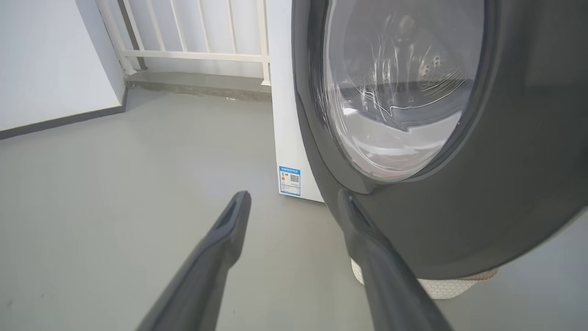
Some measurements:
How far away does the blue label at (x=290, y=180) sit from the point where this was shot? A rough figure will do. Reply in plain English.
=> Maybe 0.68 metres.
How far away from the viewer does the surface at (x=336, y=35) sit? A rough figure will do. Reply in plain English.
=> Looks like 0.44 metres.
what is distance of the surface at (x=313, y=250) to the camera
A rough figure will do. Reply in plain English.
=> 0.58 metres from the camera.
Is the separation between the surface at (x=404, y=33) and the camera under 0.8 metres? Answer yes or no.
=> yes
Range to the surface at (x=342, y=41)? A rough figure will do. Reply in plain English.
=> It's about 0.44 metres away.
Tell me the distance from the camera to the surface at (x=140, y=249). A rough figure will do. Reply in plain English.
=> Roughly 0.58 metres from the viewpoint.
